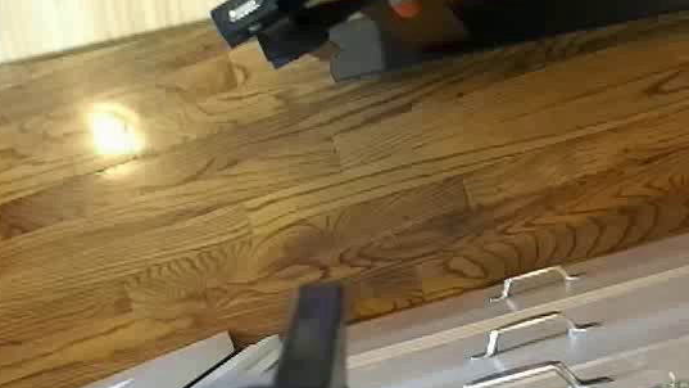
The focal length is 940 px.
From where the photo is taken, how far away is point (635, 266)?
1.235 meters

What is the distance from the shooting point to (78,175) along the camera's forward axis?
5.707 feet

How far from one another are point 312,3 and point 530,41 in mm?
1026

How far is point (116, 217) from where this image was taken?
1729 millimetres

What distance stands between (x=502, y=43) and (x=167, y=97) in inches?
23.60

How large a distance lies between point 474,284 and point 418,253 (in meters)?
0.110

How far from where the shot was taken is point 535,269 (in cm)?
158.9

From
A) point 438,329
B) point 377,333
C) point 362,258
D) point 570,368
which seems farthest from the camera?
point 362,258

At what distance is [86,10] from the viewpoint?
56.5 centimetres

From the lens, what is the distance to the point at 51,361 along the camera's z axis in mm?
1764

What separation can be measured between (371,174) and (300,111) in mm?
164

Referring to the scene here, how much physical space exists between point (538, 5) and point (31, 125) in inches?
36.20

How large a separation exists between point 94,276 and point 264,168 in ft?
1.223

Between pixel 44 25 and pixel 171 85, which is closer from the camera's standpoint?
pixel 44 25

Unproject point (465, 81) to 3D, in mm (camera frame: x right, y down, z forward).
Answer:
(207, -190, 1604)

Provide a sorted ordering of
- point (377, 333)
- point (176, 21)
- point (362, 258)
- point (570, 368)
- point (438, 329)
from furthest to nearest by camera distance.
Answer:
point (362, 258)
point (377, 333)
point (438, 329)
point (570, 368)
point (176, 21)

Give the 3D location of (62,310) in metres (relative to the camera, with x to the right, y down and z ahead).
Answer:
(-0.509, 0.213, 1.756)

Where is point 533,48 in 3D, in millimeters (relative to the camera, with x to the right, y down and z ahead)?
(318, -244, 1577)

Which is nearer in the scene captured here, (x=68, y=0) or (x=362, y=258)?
(x=68, y=0)

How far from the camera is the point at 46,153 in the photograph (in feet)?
5.738

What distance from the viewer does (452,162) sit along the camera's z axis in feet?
5.290

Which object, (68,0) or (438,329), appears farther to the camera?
(438,329)

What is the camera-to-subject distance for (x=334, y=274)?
1.658m
